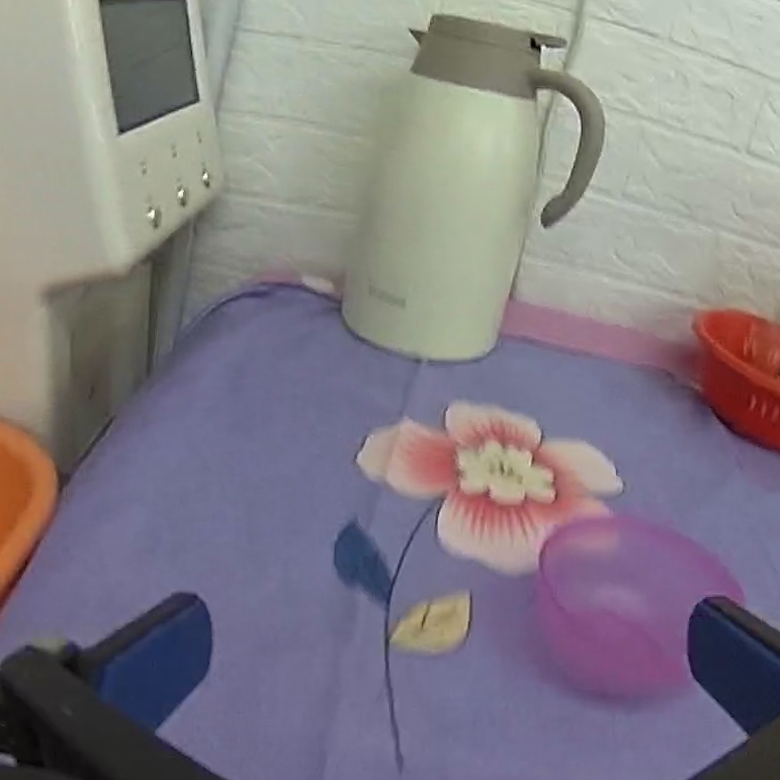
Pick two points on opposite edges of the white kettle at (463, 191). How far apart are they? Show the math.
Actual span: about 13.8 cm
Edges: (376, 167), (559, 219)
Apparent span = sqrt((559 - 376)^2 + (219 - 167)^2) = 190 px
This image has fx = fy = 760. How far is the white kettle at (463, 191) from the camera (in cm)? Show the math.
Distance = focal length * actual span / apparent span = 760 * 13.8 / 190 = 55.2 cm
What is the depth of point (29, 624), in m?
0.27
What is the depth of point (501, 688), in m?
0.31
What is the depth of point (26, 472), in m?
0.46
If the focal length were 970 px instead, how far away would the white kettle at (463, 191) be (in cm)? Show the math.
Distance = focal length * actual span / apparent span = 970 * 13.8 / 190 = 70.5 cm
